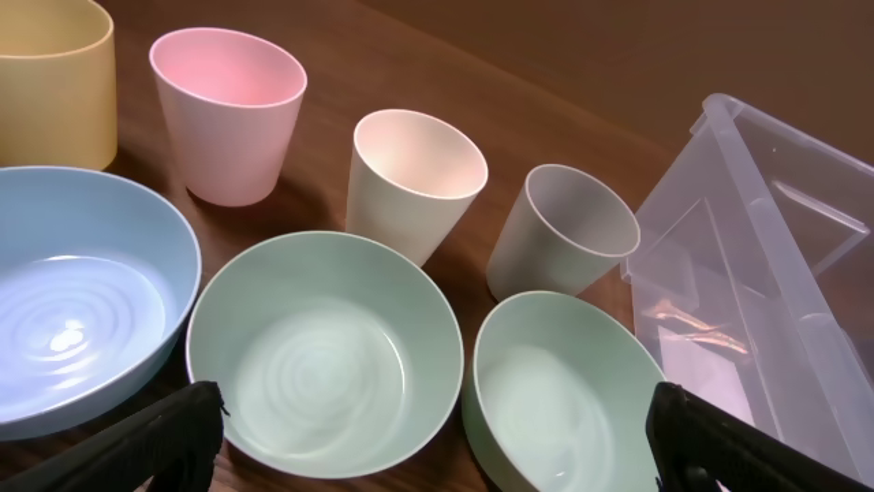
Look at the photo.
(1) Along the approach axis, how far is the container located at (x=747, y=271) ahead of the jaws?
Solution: about 13.5 centimetres
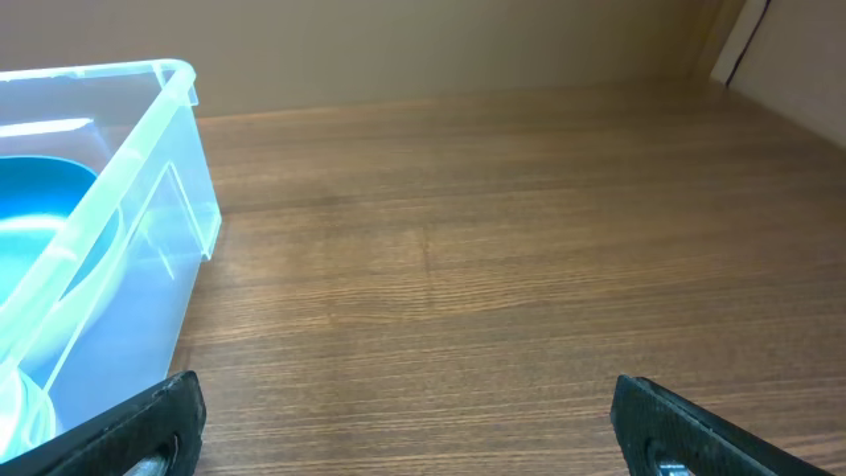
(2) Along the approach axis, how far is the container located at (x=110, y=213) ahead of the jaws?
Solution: about 11.7 centimetres
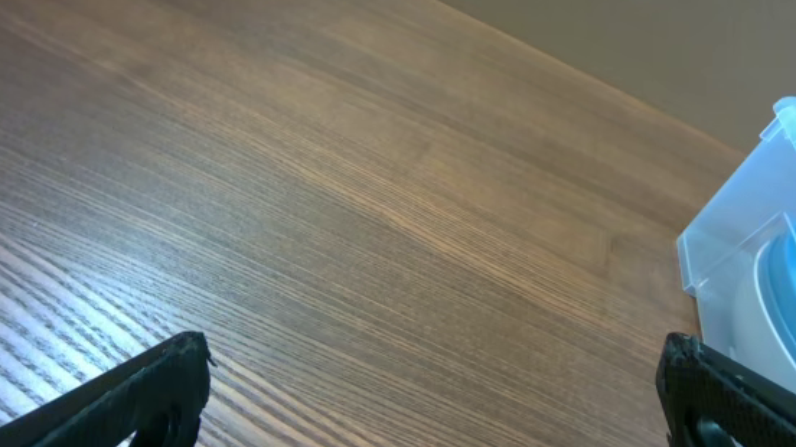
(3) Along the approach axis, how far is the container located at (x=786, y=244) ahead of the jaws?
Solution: about 16.1 centimetres
